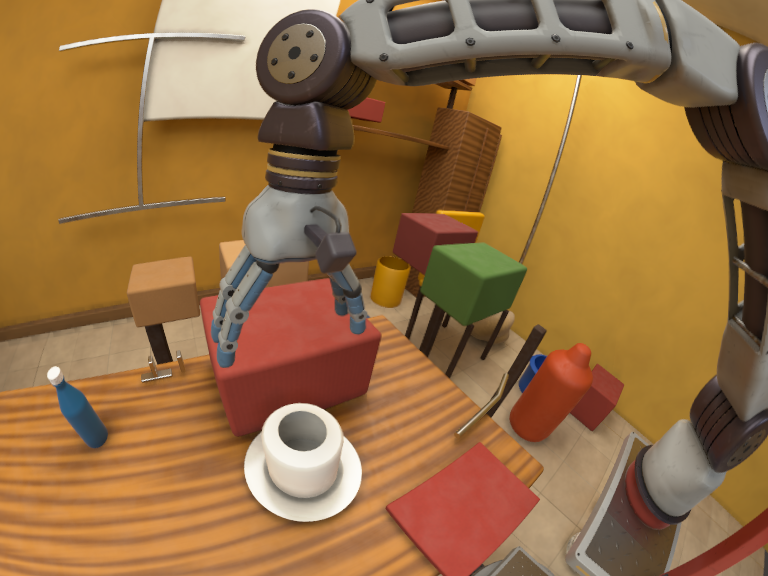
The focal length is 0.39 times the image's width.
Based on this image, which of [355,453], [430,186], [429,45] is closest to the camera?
[429,45]

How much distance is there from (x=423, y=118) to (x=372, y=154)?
61.6cm

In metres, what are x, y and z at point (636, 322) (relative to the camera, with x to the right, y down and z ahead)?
(1.879, 0.257, 1.649)

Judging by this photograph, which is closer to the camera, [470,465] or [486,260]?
[470,465]

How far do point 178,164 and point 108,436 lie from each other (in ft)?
5.557

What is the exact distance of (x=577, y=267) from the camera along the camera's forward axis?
6.610ft

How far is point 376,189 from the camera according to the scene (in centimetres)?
249.2

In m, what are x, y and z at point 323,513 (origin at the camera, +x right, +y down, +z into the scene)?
(-0.107, 0.397, 0.413)

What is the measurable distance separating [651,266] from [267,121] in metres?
2.394

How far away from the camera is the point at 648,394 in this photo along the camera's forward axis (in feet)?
5.114

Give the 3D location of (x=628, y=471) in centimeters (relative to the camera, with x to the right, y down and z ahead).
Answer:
(43.1, 32.3, 32.7)

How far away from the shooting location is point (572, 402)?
130.2 centimetres

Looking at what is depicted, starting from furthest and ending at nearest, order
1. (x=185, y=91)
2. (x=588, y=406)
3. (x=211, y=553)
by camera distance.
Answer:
1. (x=588, y=406)
2. (x=185, y=91)
3. (x=211, y=553)

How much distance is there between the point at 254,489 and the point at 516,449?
60.0 centimetres

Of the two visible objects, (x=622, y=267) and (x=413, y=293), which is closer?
(x=622, y=267)

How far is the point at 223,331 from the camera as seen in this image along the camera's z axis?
0.231 meters

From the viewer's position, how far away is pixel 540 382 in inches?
56.12

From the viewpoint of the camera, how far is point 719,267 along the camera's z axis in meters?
1.065

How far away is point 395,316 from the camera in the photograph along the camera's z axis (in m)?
2.436

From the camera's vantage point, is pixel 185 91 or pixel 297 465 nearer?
pixel 297 465

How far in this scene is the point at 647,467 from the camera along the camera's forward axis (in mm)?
283

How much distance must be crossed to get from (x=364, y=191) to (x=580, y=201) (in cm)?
177.8

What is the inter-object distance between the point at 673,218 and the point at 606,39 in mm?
2245
